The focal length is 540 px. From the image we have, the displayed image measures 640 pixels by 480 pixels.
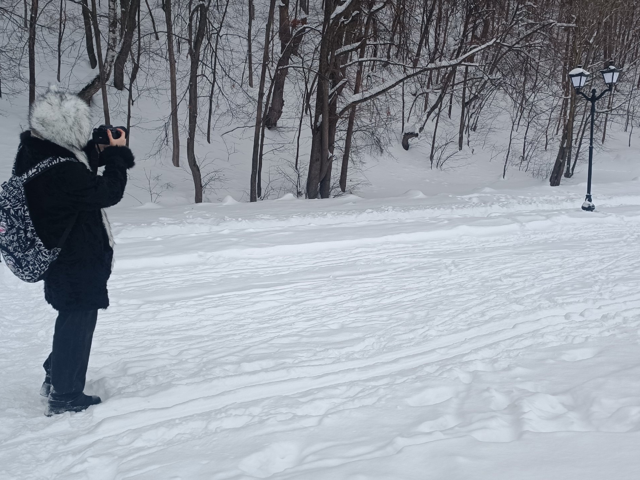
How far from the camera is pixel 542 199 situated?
1380cm

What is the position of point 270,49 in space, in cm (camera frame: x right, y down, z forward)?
(-183, -701, 1985)

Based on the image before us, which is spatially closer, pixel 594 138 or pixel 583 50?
pixel 583 50

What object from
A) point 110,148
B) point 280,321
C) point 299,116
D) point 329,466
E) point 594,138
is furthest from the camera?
point 594,138

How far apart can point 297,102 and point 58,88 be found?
70.8 feet

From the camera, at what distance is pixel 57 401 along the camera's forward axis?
11.3 feet

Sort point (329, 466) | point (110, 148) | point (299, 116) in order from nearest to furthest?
point (329, 466), point (110, 148), point (299, 116)

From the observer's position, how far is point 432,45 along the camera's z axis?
28155mm

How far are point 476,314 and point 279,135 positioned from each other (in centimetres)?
1933

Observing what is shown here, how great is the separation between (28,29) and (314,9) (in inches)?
347

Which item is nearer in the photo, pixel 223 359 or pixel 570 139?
pixel 223 359

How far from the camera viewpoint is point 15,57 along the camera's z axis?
2117cm

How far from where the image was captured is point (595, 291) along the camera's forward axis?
6.18 m

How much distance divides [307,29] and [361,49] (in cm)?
228

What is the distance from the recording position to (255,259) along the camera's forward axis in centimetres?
779

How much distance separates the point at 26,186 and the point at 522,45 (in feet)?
48.7

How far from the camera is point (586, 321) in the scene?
204 inches

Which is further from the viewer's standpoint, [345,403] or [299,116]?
[299,116]

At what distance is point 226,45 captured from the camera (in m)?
27.4

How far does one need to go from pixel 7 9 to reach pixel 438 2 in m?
13.4

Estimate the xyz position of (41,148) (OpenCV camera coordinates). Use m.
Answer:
(-1.65, -0.54, 3.15)

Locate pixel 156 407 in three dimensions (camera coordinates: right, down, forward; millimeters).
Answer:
(-1121, 1147, 3662)

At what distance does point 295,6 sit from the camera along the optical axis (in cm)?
1772
